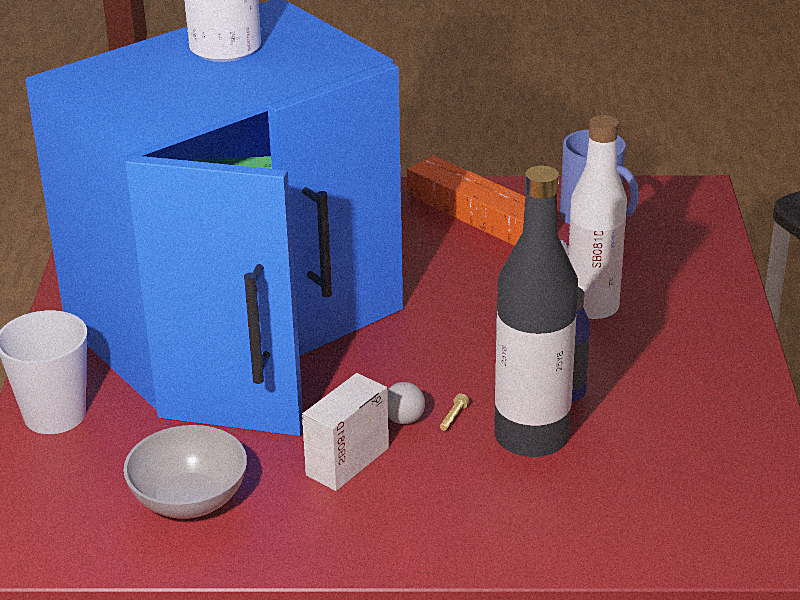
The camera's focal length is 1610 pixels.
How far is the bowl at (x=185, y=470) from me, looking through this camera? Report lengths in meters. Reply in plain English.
Somewhere near 1.58 m.
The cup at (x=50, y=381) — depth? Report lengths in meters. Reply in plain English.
Close to 1.59 m.
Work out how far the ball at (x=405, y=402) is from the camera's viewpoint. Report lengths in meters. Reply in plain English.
Roughly 1.62 m.
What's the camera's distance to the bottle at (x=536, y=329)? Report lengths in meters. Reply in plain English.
About 1.51 m.
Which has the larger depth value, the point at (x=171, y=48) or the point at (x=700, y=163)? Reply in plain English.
That's the point at (x=700, y=163).
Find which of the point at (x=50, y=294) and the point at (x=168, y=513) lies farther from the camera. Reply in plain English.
Looks like the point at (x=50, y=294).
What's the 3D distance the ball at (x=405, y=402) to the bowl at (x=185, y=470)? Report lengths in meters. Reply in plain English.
Roughly 0.23 m in a straight line.
